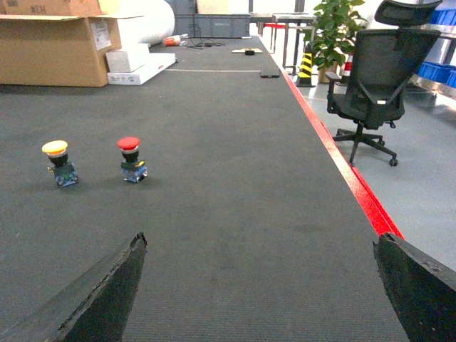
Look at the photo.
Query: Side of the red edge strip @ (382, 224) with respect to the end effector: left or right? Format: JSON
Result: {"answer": "right"}
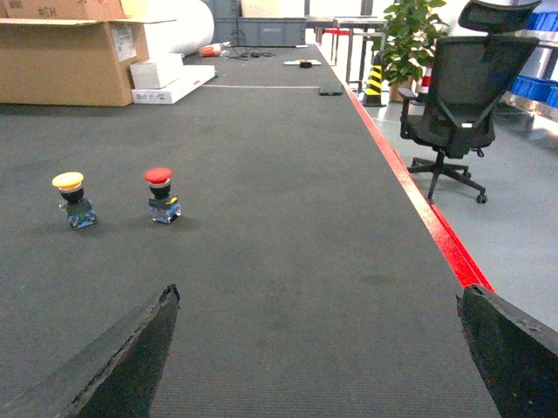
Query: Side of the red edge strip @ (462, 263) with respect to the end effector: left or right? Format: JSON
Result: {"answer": "right"}
